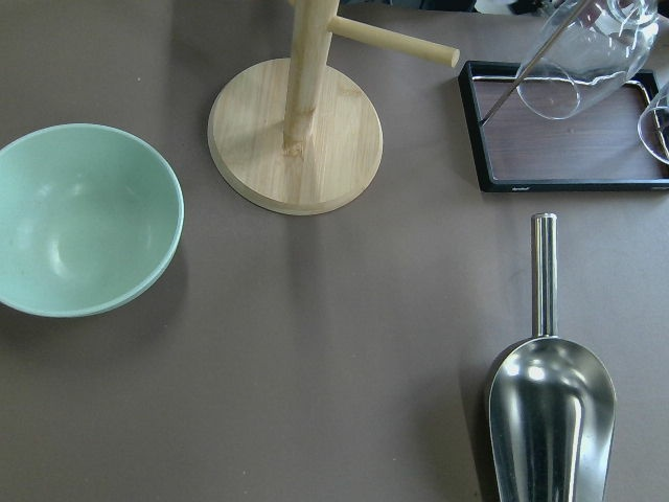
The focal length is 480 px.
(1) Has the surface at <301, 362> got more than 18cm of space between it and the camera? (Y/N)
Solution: Y
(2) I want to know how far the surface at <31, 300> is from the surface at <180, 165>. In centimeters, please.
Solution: 15.0cm
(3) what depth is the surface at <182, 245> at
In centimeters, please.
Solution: 37.1cm
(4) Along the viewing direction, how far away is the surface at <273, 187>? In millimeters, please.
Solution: 389mm
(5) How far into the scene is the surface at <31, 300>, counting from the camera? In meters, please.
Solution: 0.301m
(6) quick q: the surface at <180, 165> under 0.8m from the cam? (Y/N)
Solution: Y
